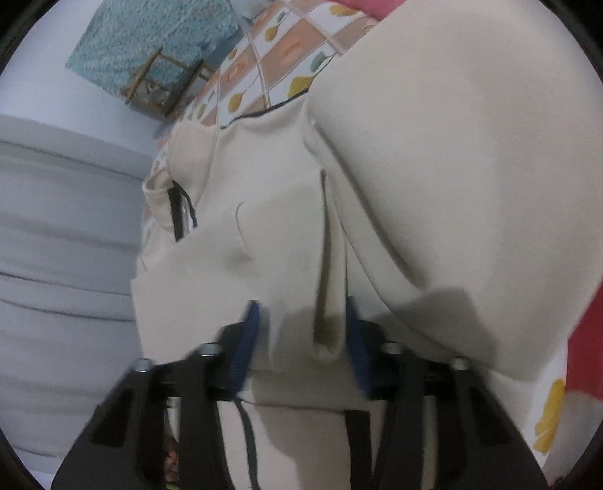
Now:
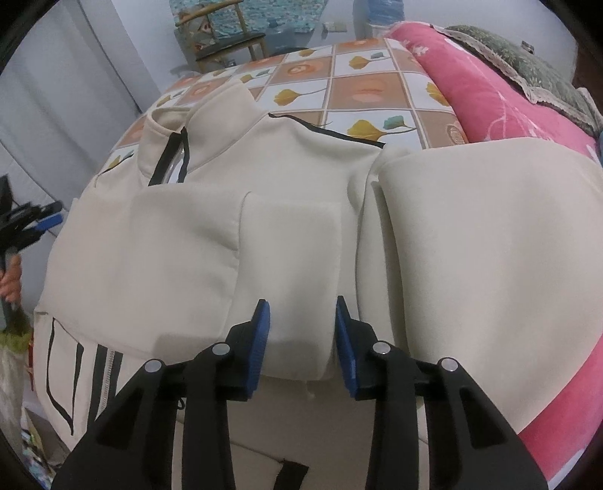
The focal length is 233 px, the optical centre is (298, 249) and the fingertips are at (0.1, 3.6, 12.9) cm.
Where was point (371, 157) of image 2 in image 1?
[304, 104]
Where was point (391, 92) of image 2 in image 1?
[306, 38]
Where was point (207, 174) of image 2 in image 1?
[207, 204]
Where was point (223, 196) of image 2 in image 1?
[225, 218]
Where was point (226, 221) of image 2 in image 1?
[233, 239]
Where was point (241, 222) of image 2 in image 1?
[242, 234]
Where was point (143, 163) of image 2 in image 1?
[163, 223]
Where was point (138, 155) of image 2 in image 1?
[156, 219]
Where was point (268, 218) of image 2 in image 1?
[260, 218]
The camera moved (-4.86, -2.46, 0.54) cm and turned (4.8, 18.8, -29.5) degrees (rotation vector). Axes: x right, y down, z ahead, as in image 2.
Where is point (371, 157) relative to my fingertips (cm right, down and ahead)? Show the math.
Match in image 1: (304, 104)
Lens distortion: noticeable, but triangulation still works here
Corrected for the turn = (304, 104) rotated by (-4.8, -18.8, 29.5) degrees = (295, 131)
Shift in x = 295 - 371 = -76 px
Pixels from centre = 295 - 298 = -3 px
Depth = (focal length * move right - pixels from centre * move ahead) / shift = (233 * (-4.86) - (-3) * 0.54) / (-76) = (-1132.38 - (-1.62)) / (-76) = -1130.76 / (-76) = 14.9 cm
Right of the camera ≈ 5.2 cm
Down from the camera ≈ -6.5 cm
Offset = (right, down, depth) - fingertips = (5.2, -6.5, 14.9) - (0.1, 3.6, 12.9) = (5.1, -10.1, 2.0) cm
Between the fingers? no
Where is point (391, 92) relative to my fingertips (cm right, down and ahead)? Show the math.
Match in image 1: (306, 38)
Lens distortion: too large to triangulate
Depth by eye ≈ 21.3 cm
Right of the camera ≈ 11.0 cm
Down from the camera ≈ -18.5 cm
Offset = (right, down, depth) - fingertips = (11.0, -18.5, 21.3) - (0.1, 3.6, 12.9) = (10.9, -22.1, 8.4) cm
Between the fingers? no
